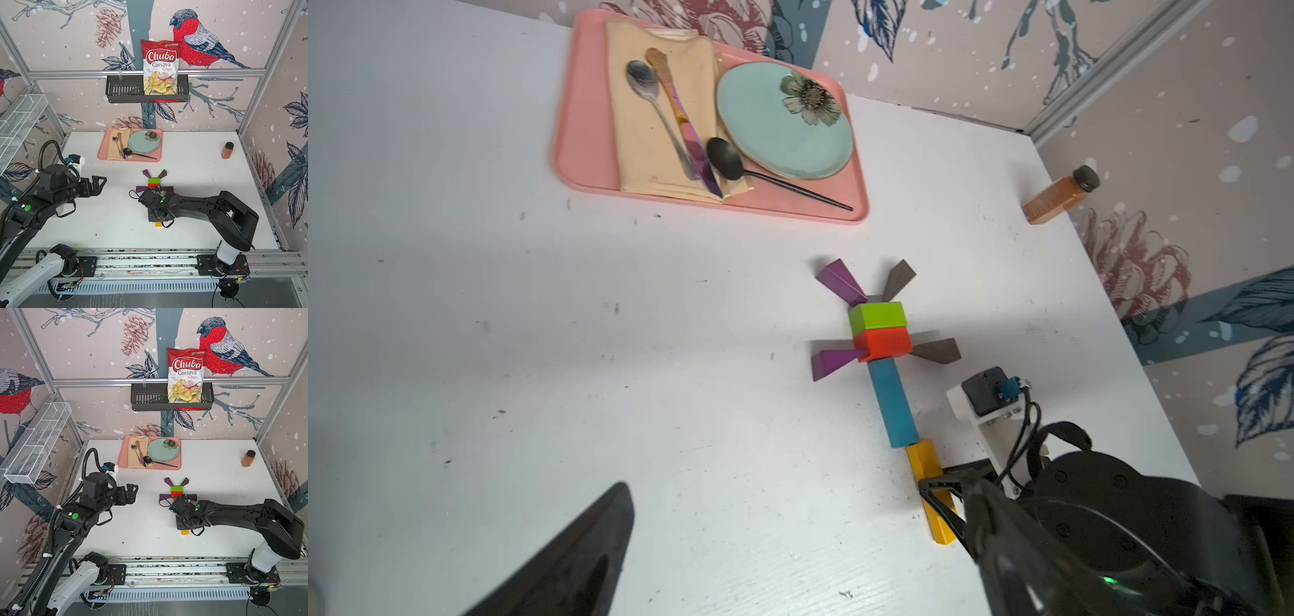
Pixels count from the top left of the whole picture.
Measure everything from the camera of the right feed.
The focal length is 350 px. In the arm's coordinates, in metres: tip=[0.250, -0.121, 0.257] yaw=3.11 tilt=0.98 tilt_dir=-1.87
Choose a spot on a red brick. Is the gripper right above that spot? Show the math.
Red brick: pixel (886, 343)
Spot straight below the gripper: (695, 487)
Offset right in the picture ≈ 0.191 m
Offset up in the picture ≈ 0.136 m
Picture right, in the arm's axes = (cos(yaw), sin(yaw)) = (cos(3.11), sin(3.11)) = (-1.000, 0.032)
Picture up, in the arm's axes = (-sin(yaw), cos(yaw)) = (-0.032, -1.000)
Move = offset right × picture right + offset up × picture up = 0.191 × (-1.000, 0.032) + 0.136 × (-0.032, -1.000) = (-0.195, -0.130) m
Goal = tip + move = (0.250, -0.121) + (-0.195, -0.130) = (0.055, -0.251) m
Distance to move = √((-0.195)² + (-0.130)²) = 0.234 m
Lined up (within 0.02 m)? 0.234 ≥ 0.02, so no
